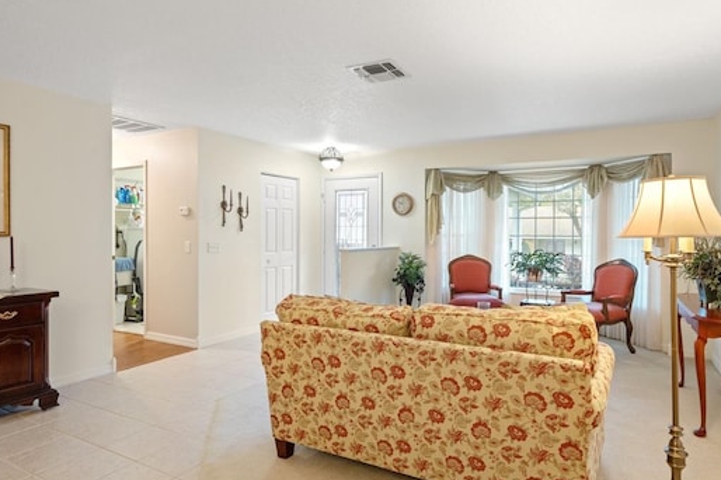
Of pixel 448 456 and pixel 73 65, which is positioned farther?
pixel 73 65

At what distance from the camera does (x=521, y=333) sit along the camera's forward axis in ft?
6.52

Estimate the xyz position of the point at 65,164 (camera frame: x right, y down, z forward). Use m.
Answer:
(-2.43, -0.62, 4.06)

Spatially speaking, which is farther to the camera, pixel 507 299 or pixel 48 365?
pixel 507 299

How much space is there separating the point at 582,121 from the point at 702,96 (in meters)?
1.08

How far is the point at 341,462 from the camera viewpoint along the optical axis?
264 cm

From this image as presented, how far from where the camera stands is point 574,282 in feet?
19.0

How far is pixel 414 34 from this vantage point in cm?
265

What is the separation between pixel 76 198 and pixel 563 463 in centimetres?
413

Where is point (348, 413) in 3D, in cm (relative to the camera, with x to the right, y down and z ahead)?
(-6, 87, 242)

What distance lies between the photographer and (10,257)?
12.2 ft

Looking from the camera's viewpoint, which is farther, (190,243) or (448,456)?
(190,243)

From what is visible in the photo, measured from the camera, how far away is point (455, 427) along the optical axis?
6.91 feet

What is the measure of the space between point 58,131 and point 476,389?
387cm

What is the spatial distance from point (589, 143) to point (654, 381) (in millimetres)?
2527

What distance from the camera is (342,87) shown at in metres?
3.64

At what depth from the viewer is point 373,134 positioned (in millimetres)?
5327

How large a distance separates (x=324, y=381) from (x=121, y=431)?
1.58 m

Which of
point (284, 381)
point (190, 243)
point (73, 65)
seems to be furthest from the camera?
point (190, 243)

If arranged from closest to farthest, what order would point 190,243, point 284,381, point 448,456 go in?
point 448,456 < point 284,381 < point 190,243

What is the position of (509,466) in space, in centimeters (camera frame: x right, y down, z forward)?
(64, 96, 199)

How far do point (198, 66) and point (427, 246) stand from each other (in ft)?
12.2

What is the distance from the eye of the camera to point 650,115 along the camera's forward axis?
4.32m
